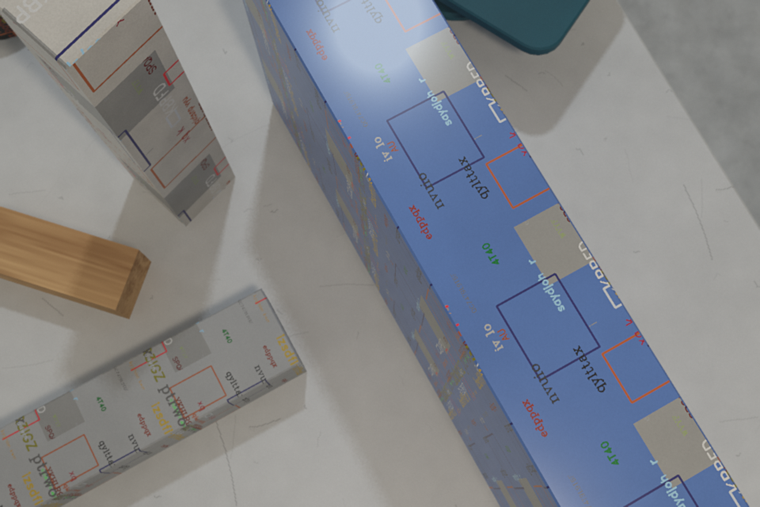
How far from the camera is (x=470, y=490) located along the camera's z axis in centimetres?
50.8

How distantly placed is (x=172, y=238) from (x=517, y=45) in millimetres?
218

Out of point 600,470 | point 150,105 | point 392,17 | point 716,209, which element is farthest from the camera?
point 716,209

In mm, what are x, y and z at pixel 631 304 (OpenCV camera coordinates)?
(139, 28, 531)

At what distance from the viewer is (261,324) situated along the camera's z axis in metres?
0.492

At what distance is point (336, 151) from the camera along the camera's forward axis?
1.312ft

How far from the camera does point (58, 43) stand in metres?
0.342

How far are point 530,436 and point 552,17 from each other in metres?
0.259

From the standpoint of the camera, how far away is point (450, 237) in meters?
0.348

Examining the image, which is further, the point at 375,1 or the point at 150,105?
the point at 150,105

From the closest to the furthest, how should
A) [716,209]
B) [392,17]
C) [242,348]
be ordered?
1. [392,17]
2. [242,348]
3. [716,209]

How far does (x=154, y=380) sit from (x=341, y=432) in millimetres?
103

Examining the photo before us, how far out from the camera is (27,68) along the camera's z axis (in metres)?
0.568

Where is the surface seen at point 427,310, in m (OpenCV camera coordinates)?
(0.019, 0.023, 0.385)

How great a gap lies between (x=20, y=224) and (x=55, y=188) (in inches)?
1.63

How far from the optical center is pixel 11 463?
0.476 m

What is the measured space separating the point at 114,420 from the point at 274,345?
0.088 metres

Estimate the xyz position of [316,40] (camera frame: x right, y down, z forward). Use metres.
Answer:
(-0.024, -0.082, 0.367)

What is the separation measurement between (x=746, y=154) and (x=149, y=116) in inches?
49.19

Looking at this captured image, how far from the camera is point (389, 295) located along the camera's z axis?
0.492 m

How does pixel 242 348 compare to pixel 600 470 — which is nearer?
pixel 600 470

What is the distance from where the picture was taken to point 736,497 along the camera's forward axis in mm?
325

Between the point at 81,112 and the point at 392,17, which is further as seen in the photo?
the point at 81,112
